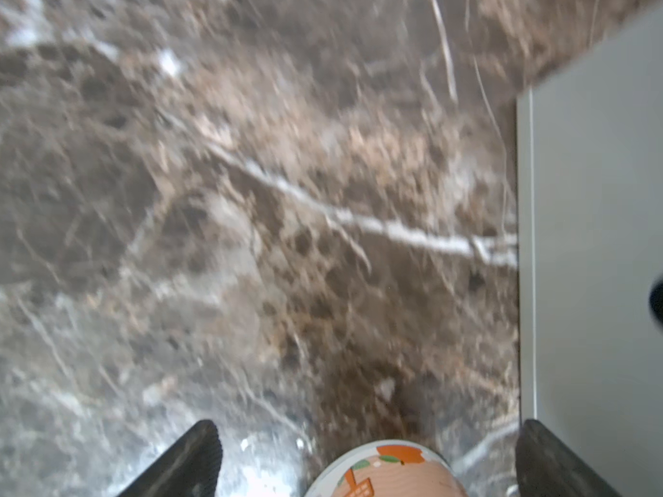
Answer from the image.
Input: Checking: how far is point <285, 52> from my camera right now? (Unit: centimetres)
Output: 12.6 centimetres
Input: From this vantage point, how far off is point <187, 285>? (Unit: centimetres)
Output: 12.2 centimetres
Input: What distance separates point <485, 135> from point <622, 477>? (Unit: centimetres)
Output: 12.0 centimetres
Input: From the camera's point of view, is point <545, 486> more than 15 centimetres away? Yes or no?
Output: No
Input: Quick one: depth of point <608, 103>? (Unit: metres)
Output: 0.090 metres
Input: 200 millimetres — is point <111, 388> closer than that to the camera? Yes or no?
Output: Yes
